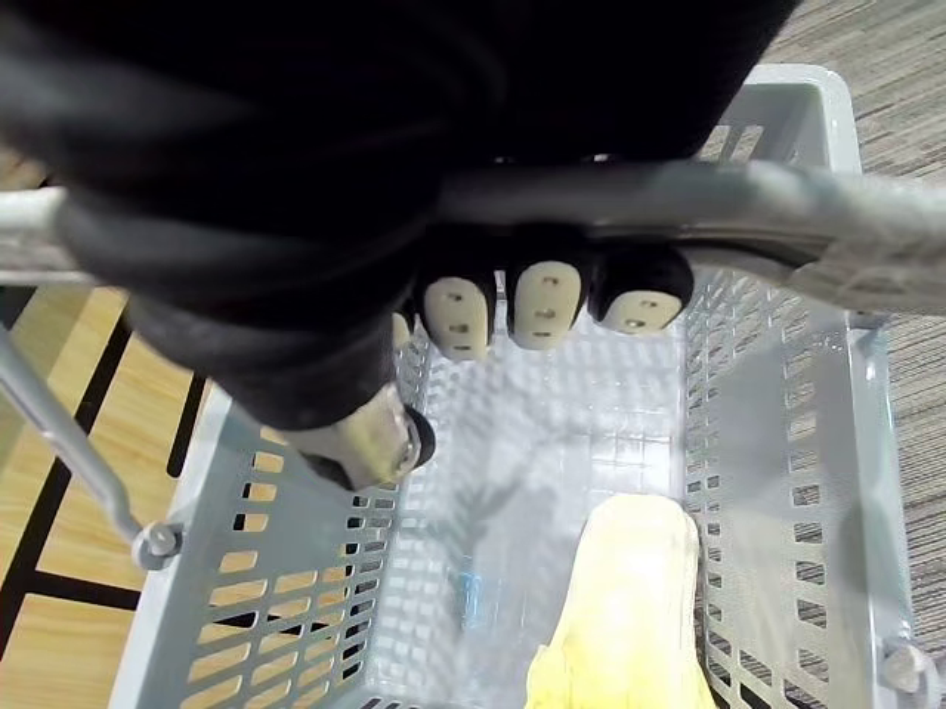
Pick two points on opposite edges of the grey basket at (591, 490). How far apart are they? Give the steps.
True span ≈ 24.9 cm
Opposite edges: (178, 490), (897, 490)
Span in pixels = 897 − 178 = 719 px
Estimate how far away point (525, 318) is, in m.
0.092
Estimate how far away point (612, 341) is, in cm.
34.6
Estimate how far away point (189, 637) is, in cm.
18.1
